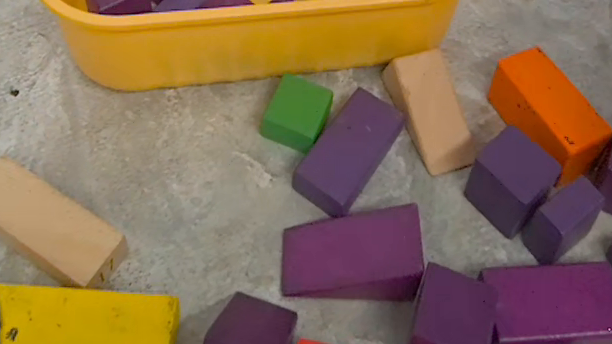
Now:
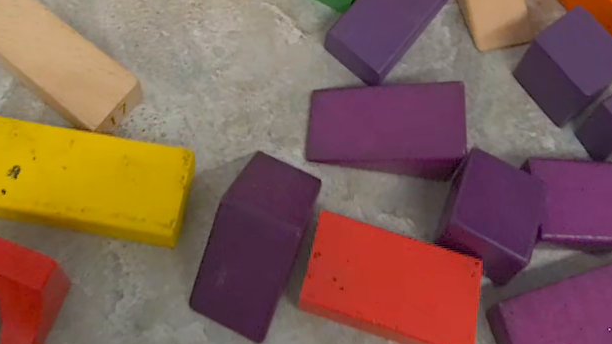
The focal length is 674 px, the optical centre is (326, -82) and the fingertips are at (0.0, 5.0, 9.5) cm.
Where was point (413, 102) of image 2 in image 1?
[374, 228]
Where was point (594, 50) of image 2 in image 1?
[528, 162]
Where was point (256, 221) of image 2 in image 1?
out of view
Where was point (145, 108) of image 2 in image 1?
[131, 262]
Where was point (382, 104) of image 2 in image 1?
[347, 233]
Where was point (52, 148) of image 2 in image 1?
[47, 308]
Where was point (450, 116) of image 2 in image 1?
[407, 236]
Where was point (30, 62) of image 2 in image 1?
[24, 229]
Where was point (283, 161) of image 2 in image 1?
[261, 298]
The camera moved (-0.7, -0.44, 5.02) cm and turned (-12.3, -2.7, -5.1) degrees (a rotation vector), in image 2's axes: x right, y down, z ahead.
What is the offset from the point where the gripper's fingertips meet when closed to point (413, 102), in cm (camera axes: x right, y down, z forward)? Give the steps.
In image 1: (374, 228)
Lens distortion: small, but non-square pixels can throw off triangulation
Depth by eye ≈ 26.6 cm
Right of the camera ≈ 3.4 cm
Down from the camera ≈ 6.8 cm
Offset = (right, down, depth) - fingertips = (3.4, 6.8, 26.6) - (0.0, 5.0, 9.5) = (3.4, 1.8, 17.1) cm
Between the fingers? no
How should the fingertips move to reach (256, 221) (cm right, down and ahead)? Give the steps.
In image 1: out of view, so can't triangulate
Depth by eye ≈ 22.7 cm
Right of the camera ≈ -2.3 cm
Down from the camera ≈ 9.6 cm
Offset = (right, down, depth) - fingertips = (-2.3, 9.6, 22.7) - (0.0, 5.0, 9.5) = (-2.3, 4.6, 13.2) cm
Between the fingers? no
